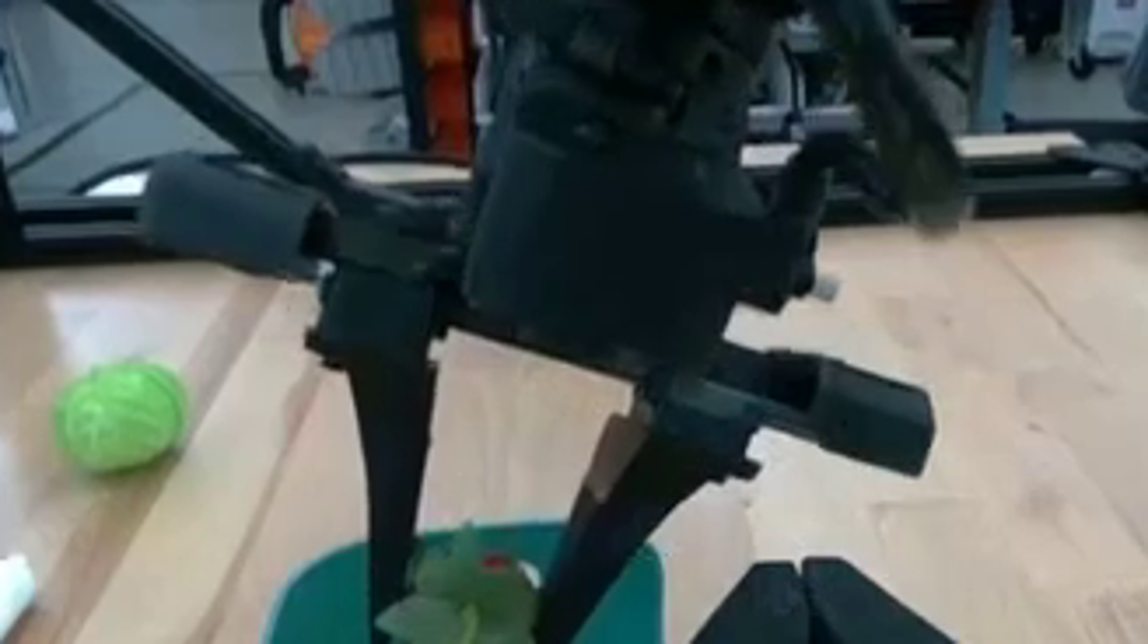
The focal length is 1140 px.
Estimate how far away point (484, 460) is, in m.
0.48
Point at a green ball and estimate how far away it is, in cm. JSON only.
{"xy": [124, 407], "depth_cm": 46.3}
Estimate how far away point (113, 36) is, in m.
0.63
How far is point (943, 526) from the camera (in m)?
0.43
